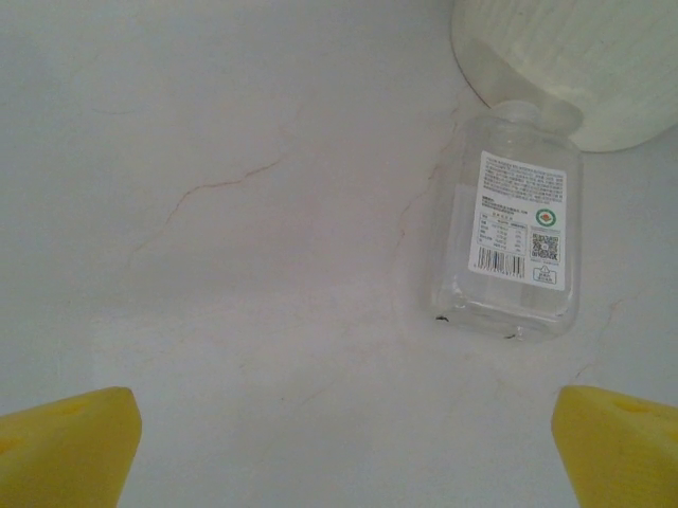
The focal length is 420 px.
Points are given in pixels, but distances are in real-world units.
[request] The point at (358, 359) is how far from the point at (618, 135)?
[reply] 26.3cm
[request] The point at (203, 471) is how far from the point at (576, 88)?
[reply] 34.4cm
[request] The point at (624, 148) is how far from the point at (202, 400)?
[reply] 37.6cm
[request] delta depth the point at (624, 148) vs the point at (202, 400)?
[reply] By about 8.4cm.
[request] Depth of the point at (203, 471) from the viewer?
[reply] Somewhere near 24.5cm.
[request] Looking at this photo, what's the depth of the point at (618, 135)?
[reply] 31.9cm or so.
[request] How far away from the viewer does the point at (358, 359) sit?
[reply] It's 27.4cm away.
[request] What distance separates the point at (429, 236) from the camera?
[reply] Depth: 30.6cm.
